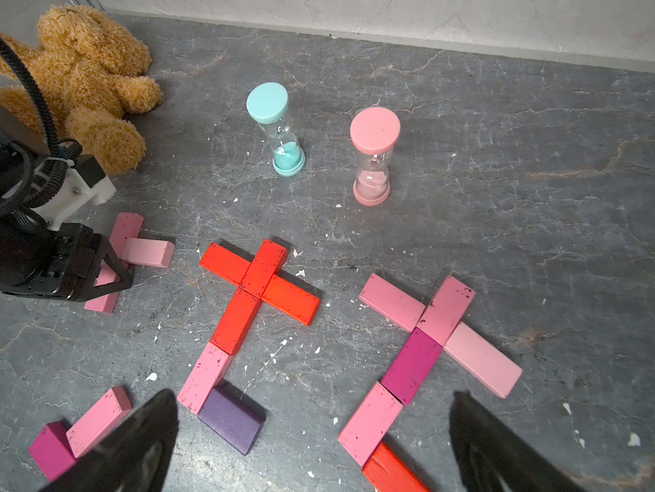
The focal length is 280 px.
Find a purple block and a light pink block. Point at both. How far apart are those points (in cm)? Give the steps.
Purple block: pixel (406, 374), depth: about 25.3 cm
Light pink block: pixel (469, 349), depth: about 25.1 cm
Offset in the image plane: about 6.1 cm
Depth offset = 25.3 - 25.1 = 0.2 cm
Distance = sqrt(offset in the image plane^2 + depth offset^2) = sqrt(6.1^2 + 0.2^2) = 6.1 cm
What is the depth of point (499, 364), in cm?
24.4
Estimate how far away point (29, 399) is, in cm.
31.9
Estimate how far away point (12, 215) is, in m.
0.230
